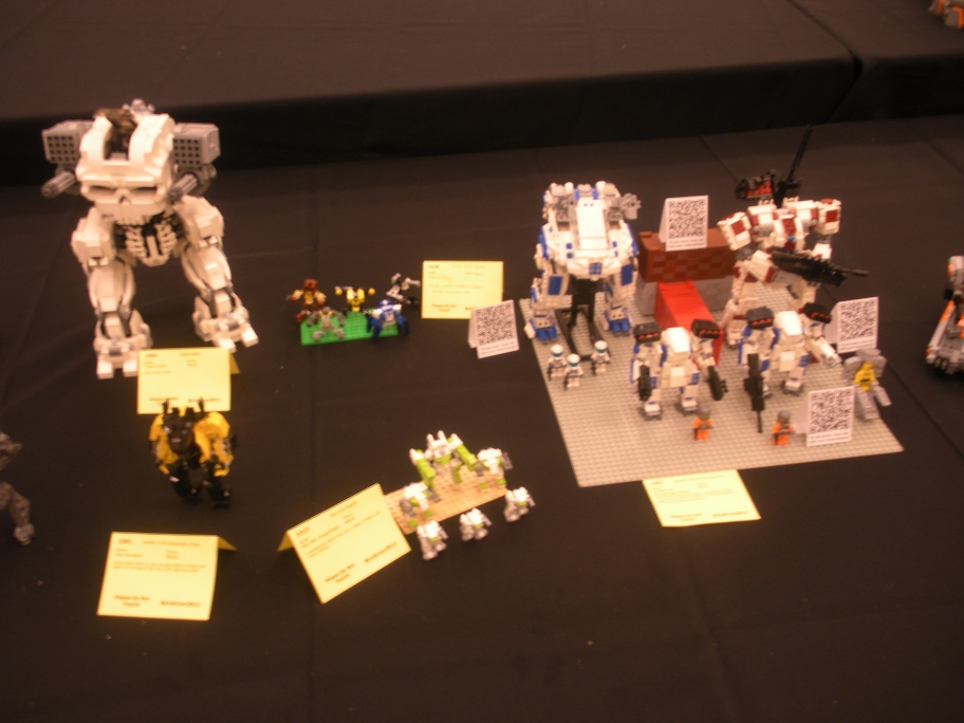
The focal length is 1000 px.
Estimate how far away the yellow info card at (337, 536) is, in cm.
102.7
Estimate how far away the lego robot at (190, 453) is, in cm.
108.6
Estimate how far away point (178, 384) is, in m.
1.210
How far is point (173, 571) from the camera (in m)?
0.975
